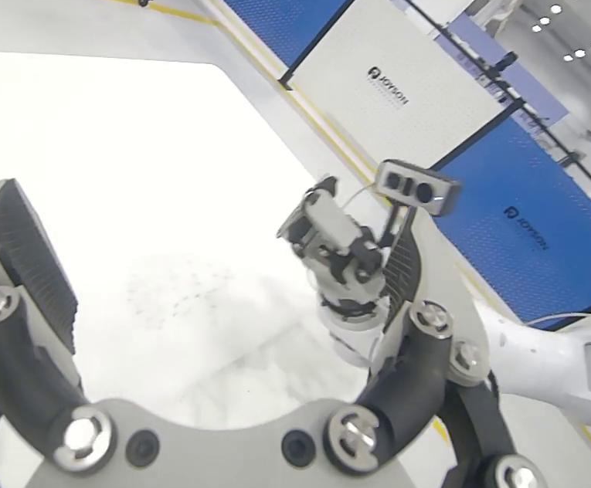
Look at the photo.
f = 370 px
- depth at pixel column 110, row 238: 35.3 cm.
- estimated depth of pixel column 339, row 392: 51.3 cm.
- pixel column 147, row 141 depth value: 47.0 cm.
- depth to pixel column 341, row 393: 51.4 cm.
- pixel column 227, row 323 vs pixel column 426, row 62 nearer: Pixel column 227, row 323.
